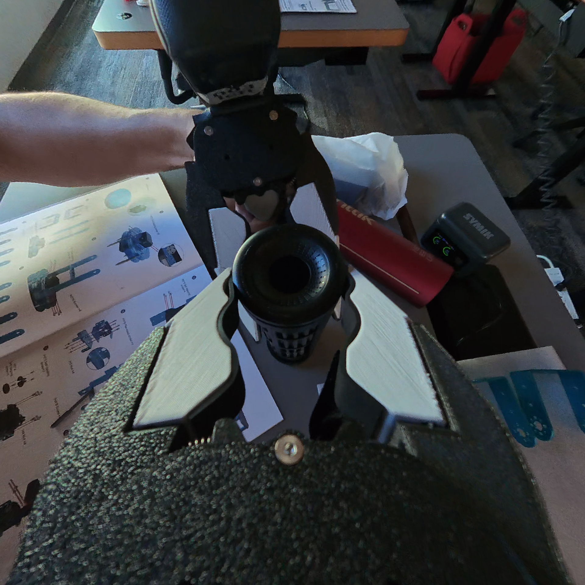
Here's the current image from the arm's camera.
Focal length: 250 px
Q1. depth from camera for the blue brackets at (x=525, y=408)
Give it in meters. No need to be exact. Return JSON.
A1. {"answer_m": 0.25}

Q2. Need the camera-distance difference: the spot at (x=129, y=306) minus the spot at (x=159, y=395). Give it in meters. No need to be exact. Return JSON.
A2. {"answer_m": 0.23}

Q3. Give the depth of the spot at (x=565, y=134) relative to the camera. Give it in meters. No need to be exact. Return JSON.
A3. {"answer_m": 1.63}

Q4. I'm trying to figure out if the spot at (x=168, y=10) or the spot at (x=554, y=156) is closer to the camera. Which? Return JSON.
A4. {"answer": "spot at (x=168, y=10)"}

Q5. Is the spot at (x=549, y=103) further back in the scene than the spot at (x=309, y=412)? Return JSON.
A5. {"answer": true}

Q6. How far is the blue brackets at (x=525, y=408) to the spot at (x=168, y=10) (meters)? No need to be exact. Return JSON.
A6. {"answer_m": 0.39}

